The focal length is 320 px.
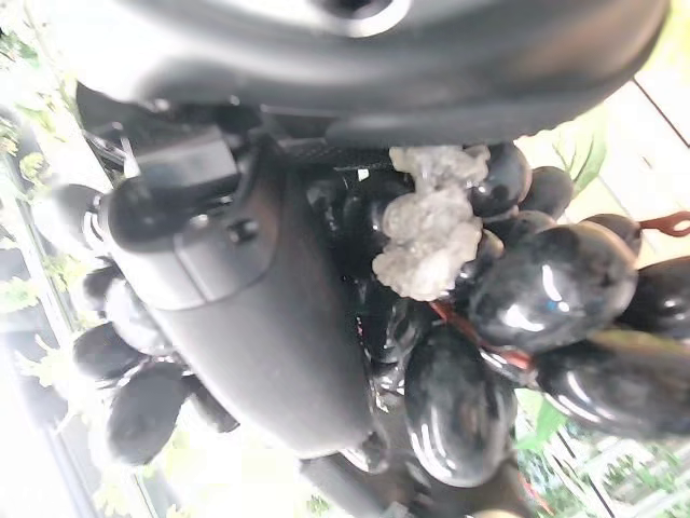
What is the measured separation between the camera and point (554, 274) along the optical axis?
67 millimetres

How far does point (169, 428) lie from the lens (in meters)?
0.10

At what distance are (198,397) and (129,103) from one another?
9.0 cm

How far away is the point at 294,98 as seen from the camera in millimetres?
46

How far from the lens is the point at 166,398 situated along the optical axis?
97 millimetres

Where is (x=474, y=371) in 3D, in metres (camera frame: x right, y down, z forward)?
(0.032, 0.026, 0.080)

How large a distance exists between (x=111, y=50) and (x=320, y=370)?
62mm

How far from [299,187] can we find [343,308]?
0.03 meters

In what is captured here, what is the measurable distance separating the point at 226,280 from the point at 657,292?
10.1cm

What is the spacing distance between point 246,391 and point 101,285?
58mm

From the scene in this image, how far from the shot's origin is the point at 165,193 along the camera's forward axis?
5.3 centimetres

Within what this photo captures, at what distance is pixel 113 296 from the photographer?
0.277ft

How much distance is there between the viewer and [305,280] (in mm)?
63

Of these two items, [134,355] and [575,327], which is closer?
[575,327]

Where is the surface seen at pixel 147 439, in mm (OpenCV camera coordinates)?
(-56, 49, 92)

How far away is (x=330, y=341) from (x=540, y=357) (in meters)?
0.05

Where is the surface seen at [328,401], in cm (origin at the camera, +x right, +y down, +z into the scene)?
(-0.4, 3.0, 7.4)

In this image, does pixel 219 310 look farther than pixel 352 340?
No

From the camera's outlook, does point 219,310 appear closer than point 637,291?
Yes

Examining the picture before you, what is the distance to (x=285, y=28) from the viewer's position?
3.8 centimetres

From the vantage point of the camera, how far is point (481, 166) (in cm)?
7.3
